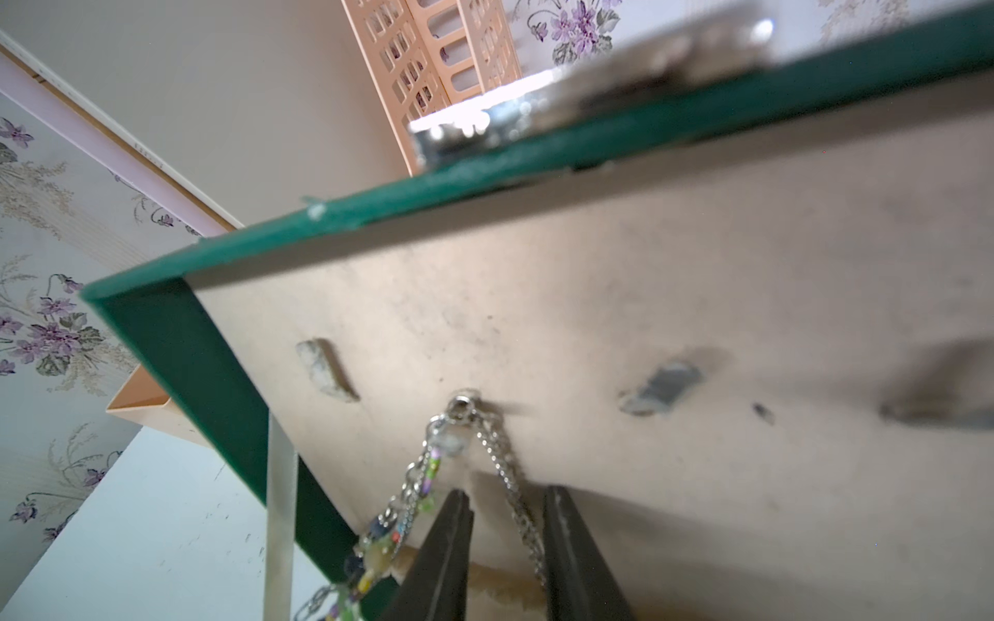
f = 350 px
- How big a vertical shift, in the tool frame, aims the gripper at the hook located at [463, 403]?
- 31 millimeters up
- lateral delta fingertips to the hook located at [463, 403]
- 9 millimeters to the left
